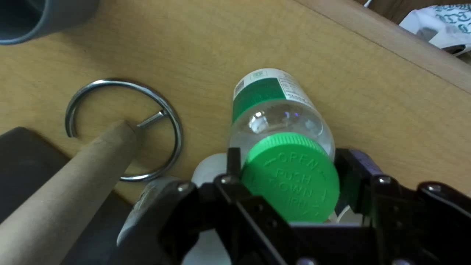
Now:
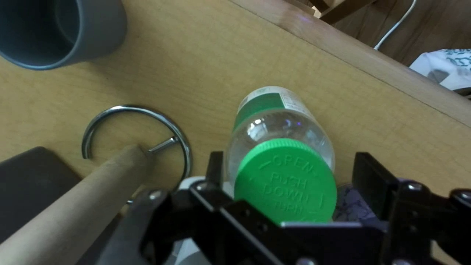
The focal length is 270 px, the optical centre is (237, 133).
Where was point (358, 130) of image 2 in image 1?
[350, 95]
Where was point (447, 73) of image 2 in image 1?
[436, 31]
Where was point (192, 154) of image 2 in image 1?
[182, 127]
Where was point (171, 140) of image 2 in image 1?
[160, 113]
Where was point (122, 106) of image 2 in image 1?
[104, 80]
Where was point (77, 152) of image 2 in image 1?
[61, 130]
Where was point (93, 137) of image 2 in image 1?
[76, 114]
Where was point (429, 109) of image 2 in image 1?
[422, 71]
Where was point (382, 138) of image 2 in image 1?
[374, 102]
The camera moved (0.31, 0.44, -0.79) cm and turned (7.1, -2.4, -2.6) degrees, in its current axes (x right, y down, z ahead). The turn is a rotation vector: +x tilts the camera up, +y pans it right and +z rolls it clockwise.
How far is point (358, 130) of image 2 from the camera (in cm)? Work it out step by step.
Same point in image 1: (350, 95)
Lens distortion: small
With the camera's turn undone = (350, 95) rotated by (-7.1, 2.4, 2.6) degrees = (363, 134)
Parallax in x = 363 - 358 = 5 px, too small to triangulate
Depth by eye ~ 31.0 cm
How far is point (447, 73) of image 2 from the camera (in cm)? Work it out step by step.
Same point in image 1: (436, 31)
Lens distortion: small
With the camera's turn undone = (436, 31) rotated by (-7.1, 2.4, 2.6) degrees = (450, 74)
Parallax in x = 450 - 447 = 3 px, too small to triangulate
Depth by eye ~ 88.0 cm
